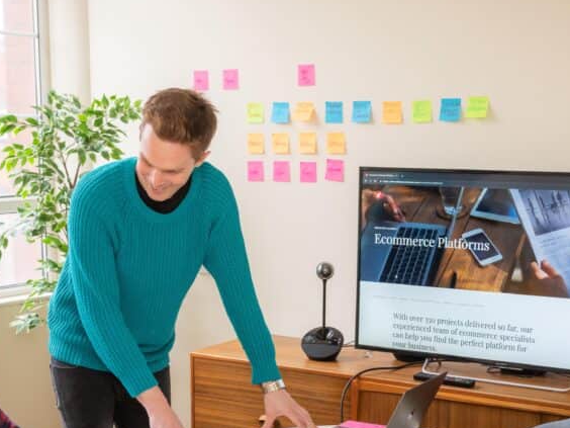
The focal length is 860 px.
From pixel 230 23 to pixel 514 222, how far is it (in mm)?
1547

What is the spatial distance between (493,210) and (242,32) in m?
1.40

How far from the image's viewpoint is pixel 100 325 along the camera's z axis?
6.79 feet

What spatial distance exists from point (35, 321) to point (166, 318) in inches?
59.8

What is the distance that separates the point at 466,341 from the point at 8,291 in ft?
7.22

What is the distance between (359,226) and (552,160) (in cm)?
73

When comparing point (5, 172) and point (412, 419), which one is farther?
point (5, 172)

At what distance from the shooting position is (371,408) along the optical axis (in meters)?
2.96

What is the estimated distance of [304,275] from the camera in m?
3.58

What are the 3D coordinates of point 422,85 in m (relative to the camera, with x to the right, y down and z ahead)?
(0.52, -0.49, 3.25)

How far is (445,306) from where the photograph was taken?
3009mm

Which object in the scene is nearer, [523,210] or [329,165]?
[523,210]

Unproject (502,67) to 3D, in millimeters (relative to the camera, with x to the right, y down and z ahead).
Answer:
(787, -529, 3088)

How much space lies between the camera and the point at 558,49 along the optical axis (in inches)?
117

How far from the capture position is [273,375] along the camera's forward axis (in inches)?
90.5

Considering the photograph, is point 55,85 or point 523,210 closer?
point 523,210

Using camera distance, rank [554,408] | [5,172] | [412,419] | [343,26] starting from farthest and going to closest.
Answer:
[5,172] > [343,26] > [554,408] > [412,419]

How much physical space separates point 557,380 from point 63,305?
1.65 m

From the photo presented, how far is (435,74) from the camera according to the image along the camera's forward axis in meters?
3.23

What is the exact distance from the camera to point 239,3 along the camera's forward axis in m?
3.66

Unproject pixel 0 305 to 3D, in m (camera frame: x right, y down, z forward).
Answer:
(-1.28, 0.41, 3.88)

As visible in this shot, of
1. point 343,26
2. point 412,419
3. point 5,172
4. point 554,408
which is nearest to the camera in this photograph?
point 412,419

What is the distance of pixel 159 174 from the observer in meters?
2.06
